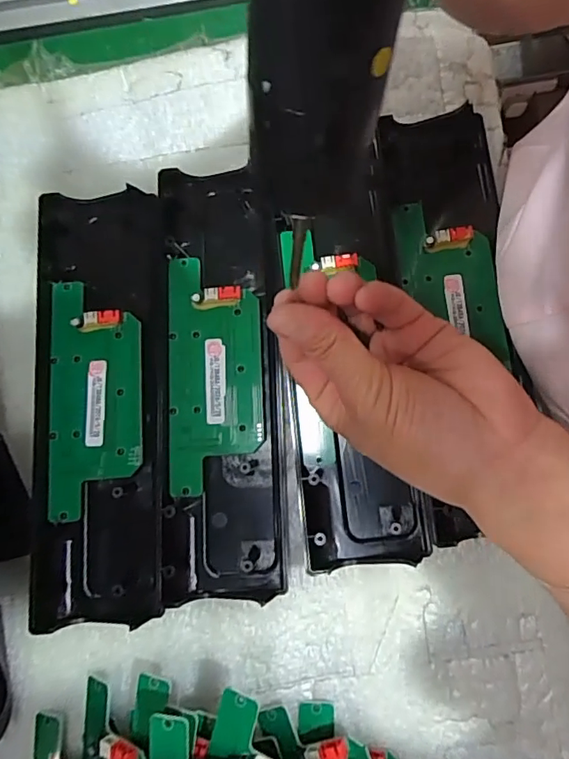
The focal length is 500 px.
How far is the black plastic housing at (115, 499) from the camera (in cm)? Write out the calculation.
Edges: (104, 196), (95, 621)
Actual span ≈ 24.9 cm
Apparent span = √((104 − 95)² + (621 − 196)²) = 425 px
Depth = focal length × actual span / apparent span = 500 × 24.9 / 425 = 29.3 cm
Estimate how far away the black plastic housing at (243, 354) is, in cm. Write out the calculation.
Edges: (218, 174), (224, 598)
Actual span ≈ 24.8 cm
Apparent span = √((224 − 218)² + (598 − 174)²) = 424 px
Depth = focal length × actual span / apparent span = 500 × 24.8 / 424 = 29.2 cm
